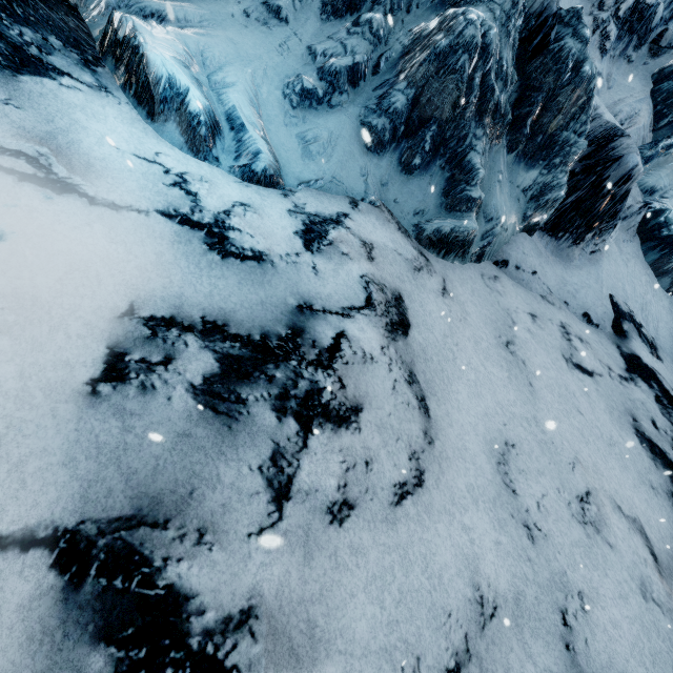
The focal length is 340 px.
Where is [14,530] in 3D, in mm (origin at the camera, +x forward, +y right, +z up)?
(2271, -2176, -1310)

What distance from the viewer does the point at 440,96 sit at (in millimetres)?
6711

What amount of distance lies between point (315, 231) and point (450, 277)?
341 cm

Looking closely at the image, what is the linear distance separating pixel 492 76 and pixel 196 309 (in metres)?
7.69

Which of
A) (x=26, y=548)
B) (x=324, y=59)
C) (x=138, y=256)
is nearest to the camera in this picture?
(x=26, y=548)

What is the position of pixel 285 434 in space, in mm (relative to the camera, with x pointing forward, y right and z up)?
(3279, -497, -958)

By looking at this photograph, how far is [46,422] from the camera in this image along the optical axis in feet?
8.72

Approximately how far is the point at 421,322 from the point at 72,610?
5.07m

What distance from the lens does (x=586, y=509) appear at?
5.10 meters

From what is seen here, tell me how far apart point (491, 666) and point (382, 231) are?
608 centimetres

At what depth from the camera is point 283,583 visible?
8.72 feet

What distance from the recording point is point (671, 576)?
5.32 metres

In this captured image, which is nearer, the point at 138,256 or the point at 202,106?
the point at 138,256

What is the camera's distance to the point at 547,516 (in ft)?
15.3

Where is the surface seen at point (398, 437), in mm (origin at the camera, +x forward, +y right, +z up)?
(3992, 730, -1204)

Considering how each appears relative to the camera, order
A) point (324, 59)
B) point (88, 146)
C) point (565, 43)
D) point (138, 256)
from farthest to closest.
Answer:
point (565, 43)
point (324, 59)
point (88, 146)
point (138, 256)

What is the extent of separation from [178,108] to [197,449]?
4874mm

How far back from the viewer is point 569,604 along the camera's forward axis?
408 centimetres

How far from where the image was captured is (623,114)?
1279cm

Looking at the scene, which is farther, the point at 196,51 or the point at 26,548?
the point at 196,51

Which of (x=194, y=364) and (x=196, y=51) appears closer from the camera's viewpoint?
(x=194, y=364)

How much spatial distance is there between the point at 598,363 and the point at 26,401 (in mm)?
10529

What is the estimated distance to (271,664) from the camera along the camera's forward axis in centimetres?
234
